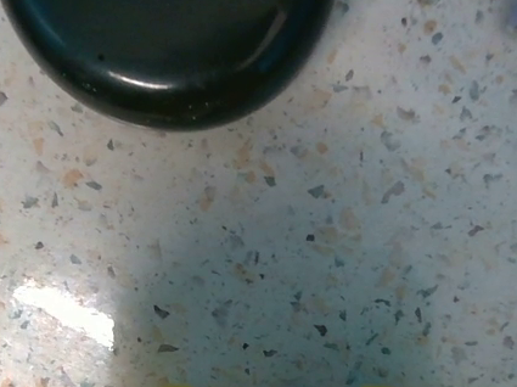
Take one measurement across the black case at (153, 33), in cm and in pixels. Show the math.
Real size ≈ 4.3 cm
Edges: (18, 33), (320, 33)
Size in pixels = 320 − 18 = 302 px
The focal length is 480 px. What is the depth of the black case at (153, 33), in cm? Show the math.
Distance from the camera = focal length × real size ÷ size in pixels = 480 × 4.3 ÷ 302 = 6.8 cm
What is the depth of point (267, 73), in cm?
6.9
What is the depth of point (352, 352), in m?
0.093
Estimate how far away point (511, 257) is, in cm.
8.9
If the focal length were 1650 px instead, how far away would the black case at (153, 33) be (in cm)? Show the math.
Distance from the camera = focal length × real size ÷ size in pixels = 1650 × 4.3 ÷ 302 = 23.5 cm
